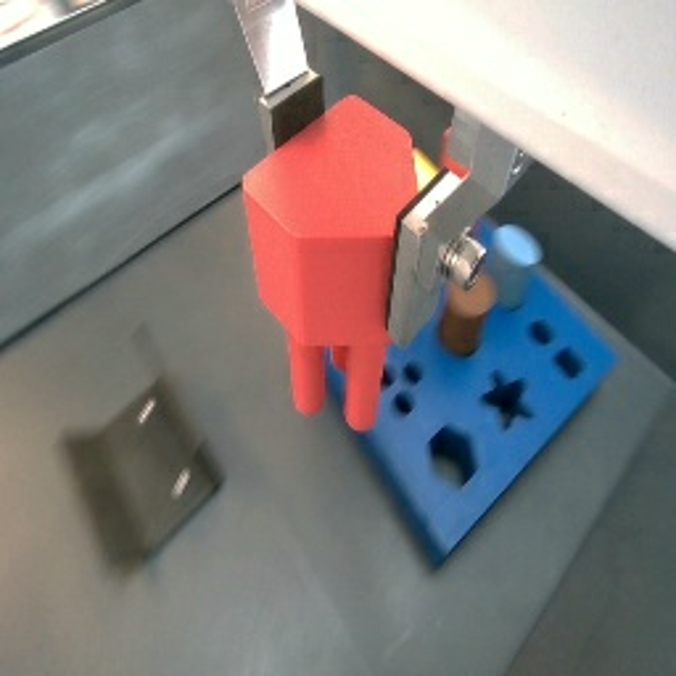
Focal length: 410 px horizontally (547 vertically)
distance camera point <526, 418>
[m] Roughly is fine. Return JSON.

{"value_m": 0.38}

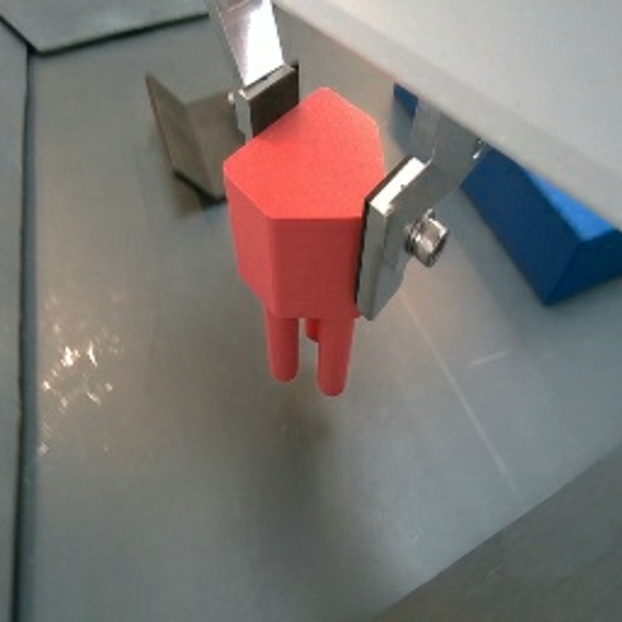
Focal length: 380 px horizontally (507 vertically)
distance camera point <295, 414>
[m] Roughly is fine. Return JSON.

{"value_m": 0.23}

